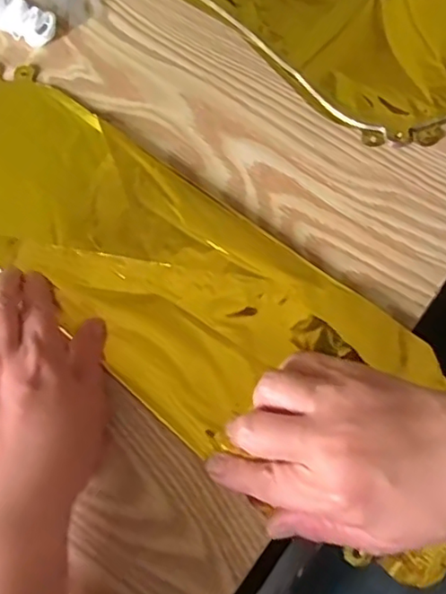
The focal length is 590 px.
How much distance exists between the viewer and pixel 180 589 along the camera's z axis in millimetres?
323

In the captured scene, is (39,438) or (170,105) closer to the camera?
(39,438)

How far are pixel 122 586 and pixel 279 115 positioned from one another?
31.2cm

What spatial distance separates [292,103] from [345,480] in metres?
0.267

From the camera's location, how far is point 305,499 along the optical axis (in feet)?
0.957

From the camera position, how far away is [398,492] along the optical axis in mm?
277

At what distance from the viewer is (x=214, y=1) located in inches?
17.79

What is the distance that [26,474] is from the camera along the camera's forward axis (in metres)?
0.279

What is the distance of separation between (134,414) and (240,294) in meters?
0.094

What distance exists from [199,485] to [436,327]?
0.414 meters

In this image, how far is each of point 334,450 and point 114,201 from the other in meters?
0.210

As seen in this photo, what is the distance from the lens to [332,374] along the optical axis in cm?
30.6

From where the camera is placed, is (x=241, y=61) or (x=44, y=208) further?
(x=241, y=61)

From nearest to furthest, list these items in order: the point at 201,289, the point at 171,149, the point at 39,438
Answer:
the point at 39,438, the point at 201,289, the point at 171,149

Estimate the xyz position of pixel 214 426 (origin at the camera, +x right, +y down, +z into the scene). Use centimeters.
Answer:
(-0.5, 7.2, 34.7)

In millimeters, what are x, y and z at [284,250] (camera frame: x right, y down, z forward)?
(39, -31, 377)

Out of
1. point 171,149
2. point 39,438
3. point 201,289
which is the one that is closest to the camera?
point 39,438

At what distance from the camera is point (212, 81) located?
43.0 centimetres

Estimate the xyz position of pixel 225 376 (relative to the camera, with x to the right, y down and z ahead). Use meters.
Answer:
(0.001, 0.045, 0.357)

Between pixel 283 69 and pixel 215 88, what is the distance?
0.054 metres

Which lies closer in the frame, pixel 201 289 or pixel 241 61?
pixel 201 289

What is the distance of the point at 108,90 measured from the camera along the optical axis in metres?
0.423

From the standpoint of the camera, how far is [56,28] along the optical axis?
438 mm
